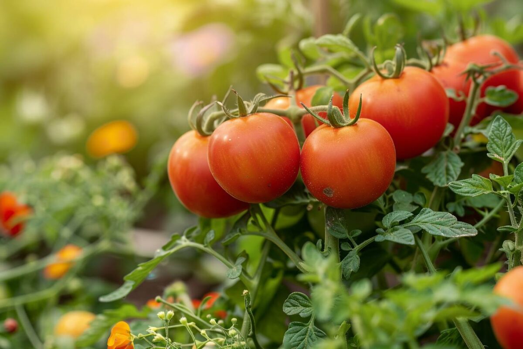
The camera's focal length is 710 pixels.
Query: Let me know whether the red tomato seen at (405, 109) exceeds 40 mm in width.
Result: yes
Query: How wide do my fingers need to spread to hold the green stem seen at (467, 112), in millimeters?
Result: 7 mm
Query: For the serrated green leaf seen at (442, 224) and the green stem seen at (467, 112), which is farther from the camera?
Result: the green stem
